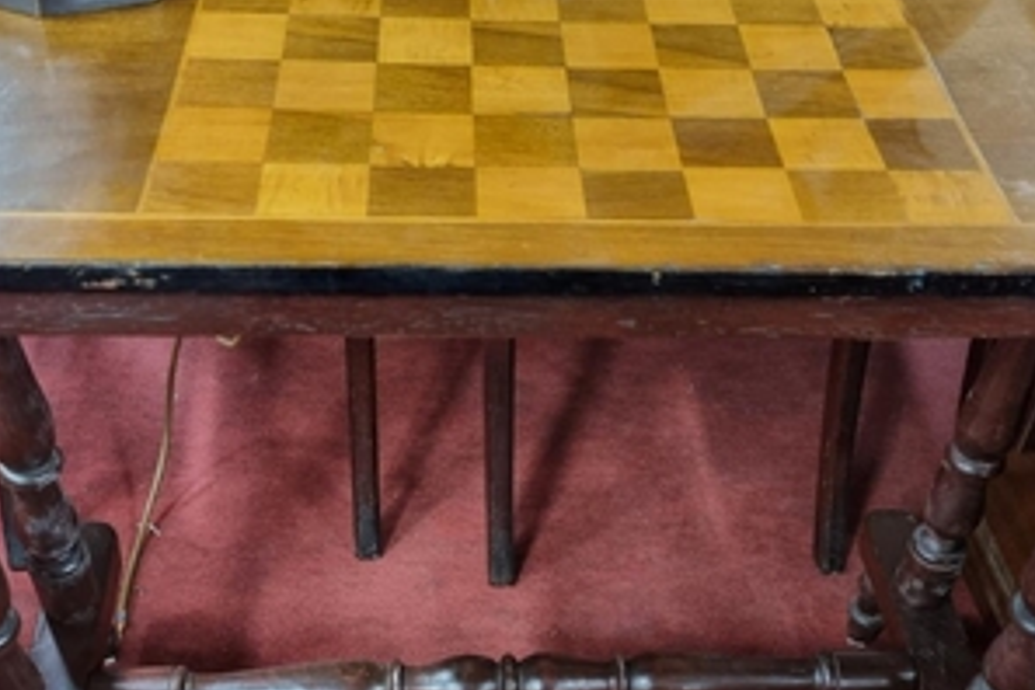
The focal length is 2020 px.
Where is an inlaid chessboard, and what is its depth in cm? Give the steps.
Position in the image: (555, 57)
Endpoints: (193, 43), (939, 78)
Size in the image = sqrt((939 - 193)**2 + (78 - 43)**2) = 747 px
True size ~ 41.3 cm
Distance from the camera = focal length * true size / size in the image = 2020 * 41.3 / 747 = 111.7 cm
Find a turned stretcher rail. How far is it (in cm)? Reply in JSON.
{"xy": [496, 684], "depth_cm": 144.6}
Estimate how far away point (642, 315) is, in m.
1.015
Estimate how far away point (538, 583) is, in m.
1.693
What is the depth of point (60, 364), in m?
1.930
